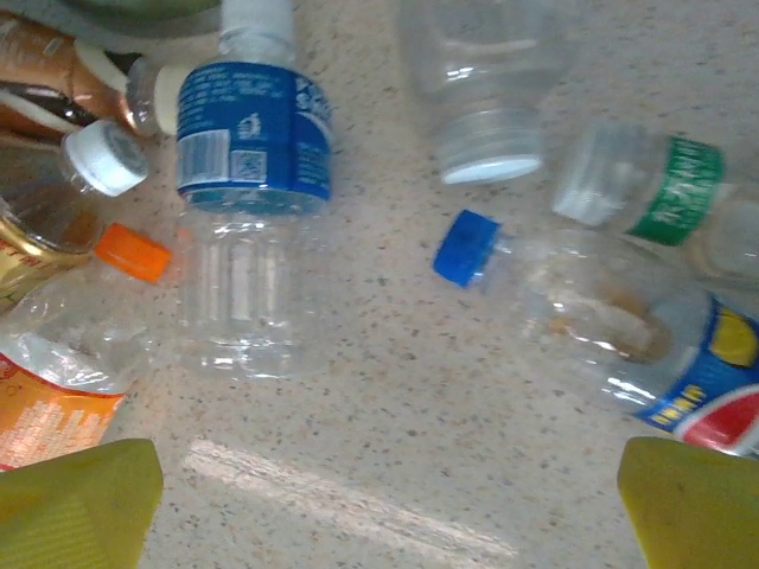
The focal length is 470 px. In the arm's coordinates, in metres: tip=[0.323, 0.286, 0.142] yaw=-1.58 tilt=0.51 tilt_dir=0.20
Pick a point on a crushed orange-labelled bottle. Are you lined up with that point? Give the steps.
Crushed orange-labelled bottle: at (48, 403)
Going straight down, the gripper lands at: (419, 372)
Offset right in the picture: about -0.153 m
Offset up in the picture: about -0.008 m
Picture right, in the arm's axes = (cos(yaw), sin(yaw)) = (cos(-1.58), sin(-1.58)) = (-0.009, -1.000)
Picture up, in the arm's axes = (-sin(yaw), cos(yaw)) = (1.000, -0.009)
Move = offset right * picture right + offset up * picture up = -0.153 * (-0.009, -1.000) + (-0.008) * (1.000, -0.009) = (-0.007, 0.153) m
Goal = tip + move = (0.323, 0.286) + (-0.007, 0.153) = (0.316, 0.439) m
Length of the move = sqrt((-0.007)^2 + 0.153^2) = 0.153 m
Lined up (within 0.02 m)? 0.153 >= 0.02, so no
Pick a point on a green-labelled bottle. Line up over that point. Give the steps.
Green-labelled bottle: at (676, 202)
Going straight down, the gripper lands at: (419, 372)
Offset right in the picture: about 0.094 m
Offset up in the picture: about 0.067 m
Picture right, in the arm's axes = (cos(yaw), sin(yaw)) = (cos(-1.58), sin(-1.58)) = (-0.009, -1.000)
Picture up, in the arm's axes = (-sin(yaw), cos(yaw)) = (1.000, -0.009)
Move = offset right * picture right + offset up * picture up = 0.094 * (-0.009, -1.000) + 0.067 * (1.000, -0.009) = (0.066, -0.095) m
Goal = tip + move = (0.323, 0.286) + (0.066, -0.095) = (0.389, 0.191) m
Length of the move = sqrt(0.066^2 + (-0.095)^2) = 0.116 m
Lined up before moving (within 0.02 m)? 0.116 >= 0.02, so no
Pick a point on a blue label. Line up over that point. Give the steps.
Blue label: at (252, 128)
Going straight down, the gripper lands at: (419, 372)
Offset right in the picture: about -0.056 m
Offset up in the picture: about 0.096 m
Picture right, in the arm's axes = (cos(yaw), sin(yaw)) = (cos(-1.58), sin(-1.58)) = (-0.009, -1.000)
Picture up, in the arm's axes = (-sin(yaw), cos(yaw)) = (1.000, -0.009)
Move = offset right * picture right + offset up * picture up = -0.056 * (-0.009, -1.000) + 0.096 * (1.000, -0.009) = (0.097, 0.055) m
Goal = tip + move = (0.323, 0.286) + (0.097, 0.055) = (0.420, 0.341) m
Length of the move = sqrt(0.097^2 + 0.055^2) = 0.112 m
Lined up before moving (within 0.02 m)? 0.112 >= 0.02, so no
